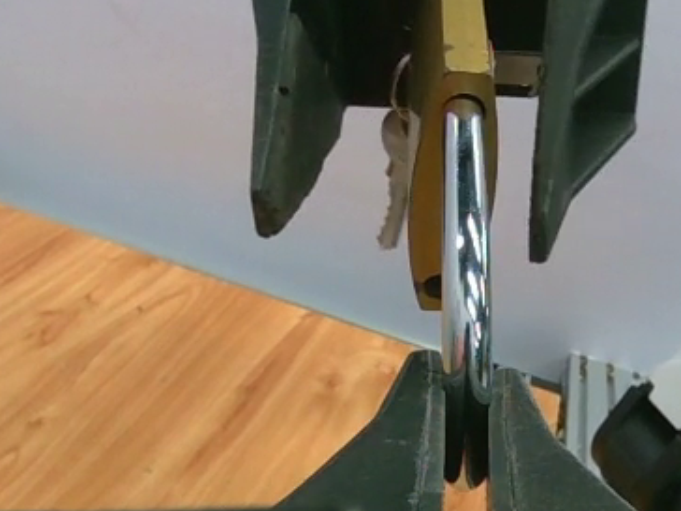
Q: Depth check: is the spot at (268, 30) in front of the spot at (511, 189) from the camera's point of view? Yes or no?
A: yes
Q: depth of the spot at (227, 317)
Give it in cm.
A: 76.6 centimeters
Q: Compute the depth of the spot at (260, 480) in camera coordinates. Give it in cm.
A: 58.6 centimeters
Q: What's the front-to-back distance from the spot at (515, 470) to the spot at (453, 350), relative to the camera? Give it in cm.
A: 3.9 centimeters
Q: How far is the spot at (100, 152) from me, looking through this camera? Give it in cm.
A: 90.6 centimeters
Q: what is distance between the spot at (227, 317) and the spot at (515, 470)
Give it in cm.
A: 68.9 centimeters
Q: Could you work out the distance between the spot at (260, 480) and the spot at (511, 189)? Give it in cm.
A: 37.9 centimeters
